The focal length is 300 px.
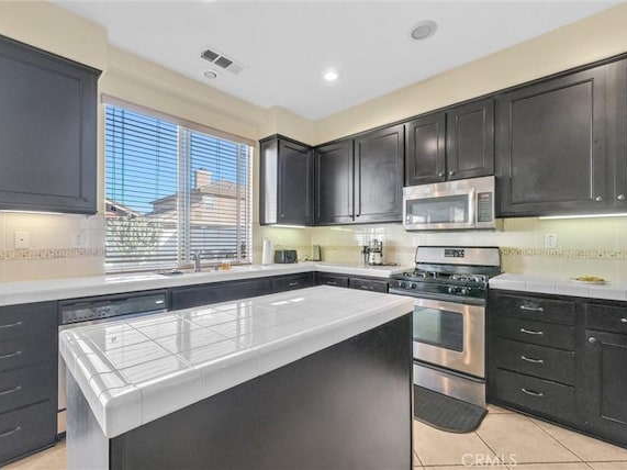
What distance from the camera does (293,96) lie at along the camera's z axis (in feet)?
10.9

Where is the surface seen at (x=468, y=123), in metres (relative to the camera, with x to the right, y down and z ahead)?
(1.35, -0.97, 2.66)

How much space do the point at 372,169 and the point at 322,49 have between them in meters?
1.30

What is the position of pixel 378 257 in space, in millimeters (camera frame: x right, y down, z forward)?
(736, 255, 3456)

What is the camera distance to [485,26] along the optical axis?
2.24 m

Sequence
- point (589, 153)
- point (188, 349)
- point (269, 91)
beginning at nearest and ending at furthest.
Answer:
point (188, 349)
point (589, 153)
point (269, 91)

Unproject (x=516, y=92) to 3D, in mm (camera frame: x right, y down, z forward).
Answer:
(1615, -1131, 2423)

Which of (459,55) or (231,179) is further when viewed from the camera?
(231,179)

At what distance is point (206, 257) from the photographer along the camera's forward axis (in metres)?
3.27

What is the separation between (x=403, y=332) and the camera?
1.31 m

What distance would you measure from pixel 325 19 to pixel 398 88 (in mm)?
1275

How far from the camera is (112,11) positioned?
210 centimetres

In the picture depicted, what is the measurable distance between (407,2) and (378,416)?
2405mm

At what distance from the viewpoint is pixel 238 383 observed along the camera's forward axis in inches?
28.6

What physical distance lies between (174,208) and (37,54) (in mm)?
1447

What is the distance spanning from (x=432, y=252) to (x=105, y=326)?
2.80 metres

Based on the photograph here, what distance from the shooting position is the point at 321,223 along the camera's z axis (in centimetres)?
385

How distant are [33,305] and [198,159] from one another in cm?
196

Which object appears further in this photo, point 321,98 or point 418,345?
point 321,98

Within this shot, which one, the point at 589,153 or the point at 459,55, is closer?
the point at 589,153

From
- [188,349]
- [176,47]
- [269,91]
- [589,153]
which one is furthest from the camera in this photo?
[269,91]

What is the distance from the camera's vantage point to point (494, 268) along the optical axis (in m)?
2.67

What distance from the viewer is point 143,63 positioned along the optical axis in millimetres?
2634
